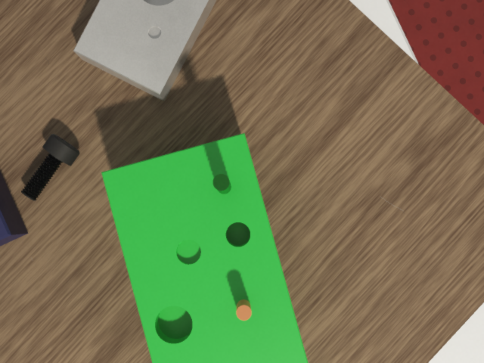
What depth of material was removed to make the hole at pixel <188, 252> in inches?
0.2 inches
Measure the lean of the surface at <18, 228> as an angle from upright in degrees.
0°
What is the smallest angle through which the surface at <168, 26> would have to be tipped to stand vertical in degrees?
90°
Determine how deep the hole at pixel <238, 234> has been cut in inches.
0.7 inches
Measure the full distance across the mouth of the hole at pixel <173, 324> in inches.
0.7 inches
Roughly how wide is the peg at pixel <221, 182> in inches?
0.3 inches
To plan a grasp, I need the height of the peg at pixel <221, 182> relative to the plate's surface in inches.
2.2 inches
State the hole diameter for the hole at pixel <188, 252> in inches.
0.5 inches
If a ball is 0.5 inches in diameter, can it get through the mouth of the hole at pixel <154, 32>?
No
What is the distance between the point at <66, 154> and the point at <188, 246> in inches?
3.6 inches
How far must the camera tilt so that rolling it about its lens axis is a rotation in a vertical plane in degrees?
88°
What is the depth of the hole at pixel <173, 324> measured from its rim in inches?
0.5 inches
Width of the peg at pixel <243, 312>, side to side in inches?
0.3 inches
